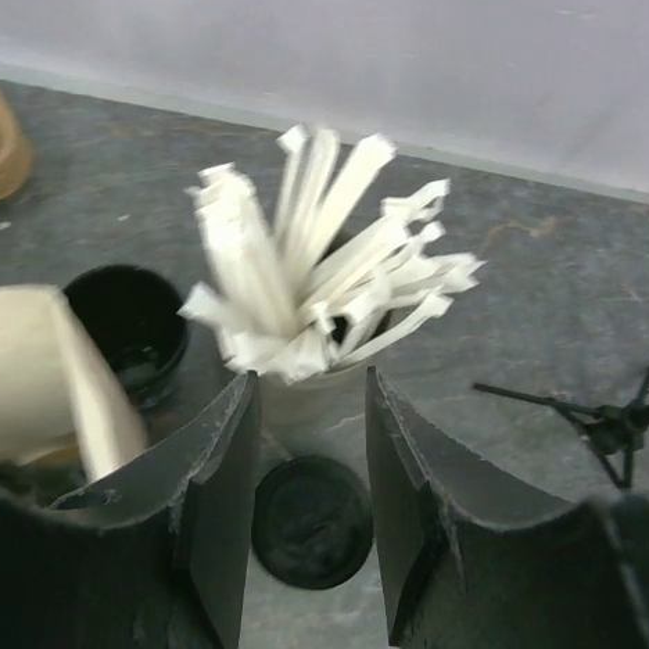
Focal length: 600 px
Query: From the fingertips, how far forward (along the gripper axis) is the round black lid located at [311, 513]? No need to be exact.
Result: Approx. 9 centimetres
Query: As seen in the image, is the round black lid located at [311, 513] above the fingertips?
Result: No
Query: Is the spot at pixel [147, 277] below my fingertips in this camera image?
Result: No
